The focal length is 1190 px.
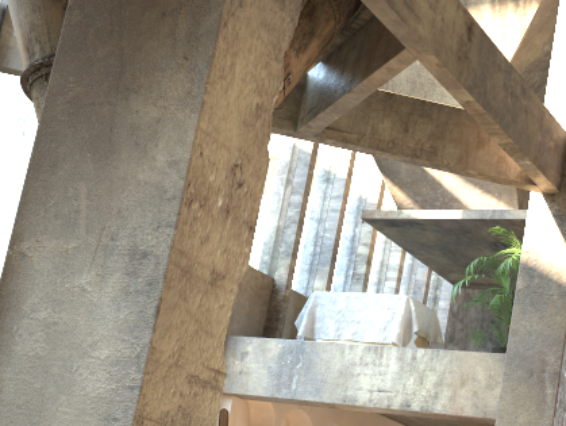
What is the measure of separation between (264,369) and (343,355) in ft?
3.56

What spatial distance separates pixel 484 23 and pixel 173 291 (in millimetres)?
10133

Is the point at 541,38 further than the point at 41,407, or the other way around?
the point at 541,38

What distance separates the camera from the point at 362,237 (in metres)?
17.6

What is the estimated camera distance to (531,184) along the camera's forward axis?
40.2 feet

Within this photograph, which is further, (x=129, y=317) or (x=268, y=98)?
(x=268, y=98)

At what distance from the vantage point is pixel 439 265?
57.7ft

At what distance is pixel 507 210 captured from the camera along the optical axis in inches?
590

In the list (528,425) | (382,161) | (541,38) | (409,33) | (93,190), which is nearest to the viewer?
(93,190)

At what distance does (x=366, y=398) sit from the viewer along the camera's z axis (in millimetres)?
13141

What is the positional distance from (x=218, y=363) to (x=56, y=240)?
104 centimetres

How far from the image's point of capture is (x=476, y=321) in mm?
21082

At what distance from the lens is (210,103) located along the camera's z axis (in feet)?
19.4

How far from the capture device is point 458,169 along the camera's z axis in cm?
1226

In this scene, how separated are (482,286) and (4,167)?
3788 centimetres

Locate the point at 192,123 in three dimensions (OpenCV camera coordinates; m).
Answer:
(-0.44, -0.43, 5.87)

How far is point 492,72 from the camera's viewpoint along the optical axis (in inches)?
427

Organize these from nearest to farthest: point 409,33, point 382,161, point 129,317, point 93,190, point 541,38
point 129,317, point 93,190, point 409,33, point 541,38, point 382,161

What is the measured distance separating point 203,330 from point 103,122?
1.21m

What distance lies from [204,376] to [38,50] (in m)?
4.54

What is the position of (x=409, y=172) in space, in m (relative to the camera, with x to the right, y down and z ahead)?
(1.72, -0.54, 16.13)

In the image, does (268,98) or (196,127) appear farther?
(268,98)

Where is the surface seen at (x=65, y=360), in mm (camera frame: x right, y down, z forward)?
(-1054, 718, 5779)
